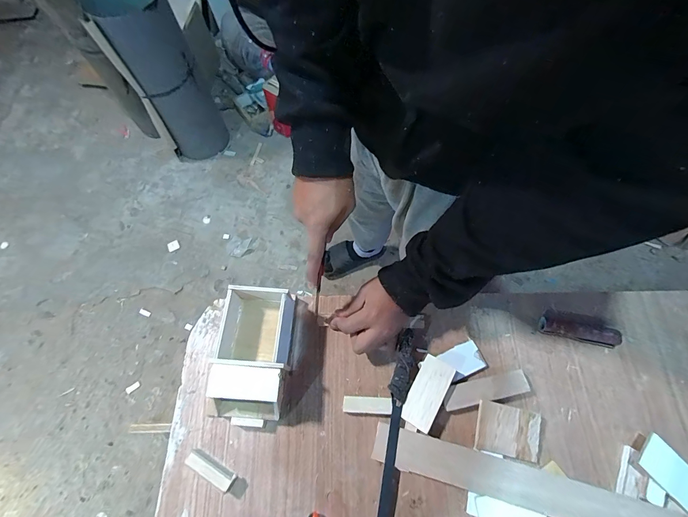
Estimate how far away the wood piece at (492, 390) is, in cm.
42.7
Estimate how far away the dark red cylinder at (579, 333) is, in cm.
45.2
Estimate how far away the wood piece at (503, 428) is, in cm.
40.6
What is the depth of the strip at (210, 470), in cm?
39.6
